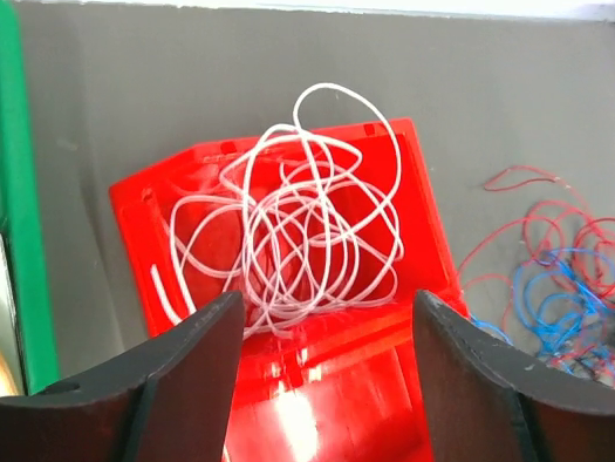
**Which one is farther, camera-wise: the point at x=531, y=320 or the point at x=210, y=308?**
point at x=531, y=320

**Which one is farther, camera-wise: the point at x=88, y=149 or the point at x=485, y=355?**
point at x=88, y=149

**Which one is farther, camera-wise: the point at x=605, y=164 or the point at x=350, y=312?**
point at x=605, y=164

**Can you tell how far the point at x=405, y=250 is from the camera (centimeters)? Number only.**
30.1

